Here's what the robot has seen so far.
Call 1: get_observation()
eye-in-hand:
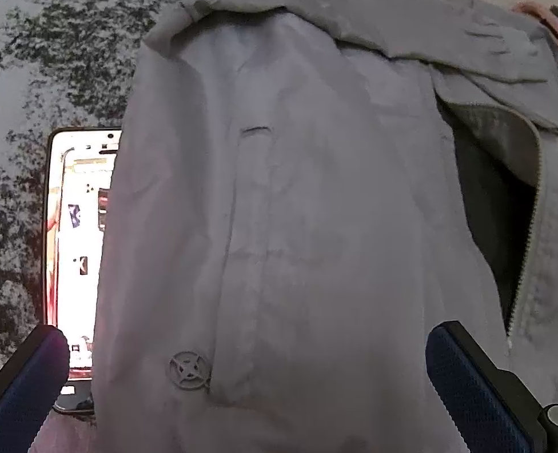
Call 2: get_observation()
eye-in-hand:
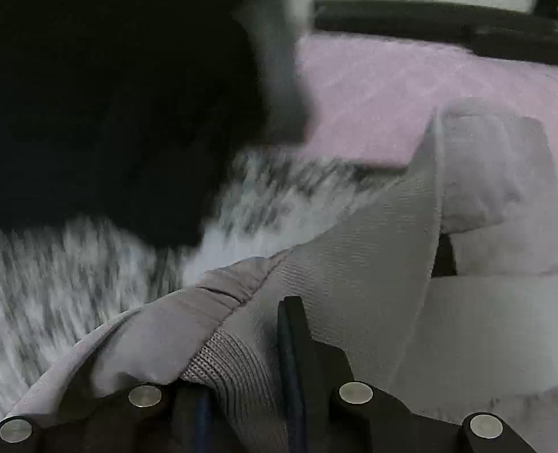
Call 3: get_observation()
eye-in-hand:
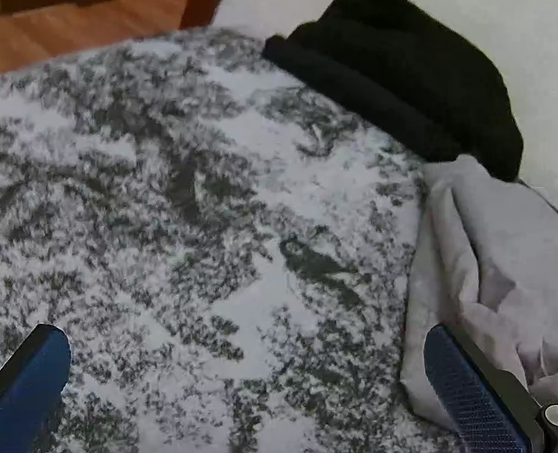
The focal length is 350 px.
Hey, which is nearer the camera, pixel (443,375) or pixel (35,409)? pixel (35,409)
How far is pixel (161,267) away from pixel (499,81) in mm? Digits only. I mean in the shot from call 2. 290
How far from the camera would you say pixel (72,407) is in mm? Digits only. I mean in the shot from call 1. 143
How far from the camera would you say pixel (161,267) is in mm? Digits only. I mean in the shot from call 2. 187
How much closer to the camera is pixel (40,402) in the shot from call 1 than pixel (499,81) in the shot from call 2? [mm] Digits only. 170
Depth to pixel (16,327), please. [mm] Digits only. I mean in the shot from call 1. 142
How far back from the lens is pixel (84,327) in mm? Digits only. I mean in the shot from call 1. 157
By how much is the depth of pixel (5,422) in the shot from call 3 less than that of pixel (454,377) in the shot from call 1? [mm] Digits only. 25
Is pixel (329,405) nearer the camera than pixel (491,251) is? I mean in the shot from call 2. Yes
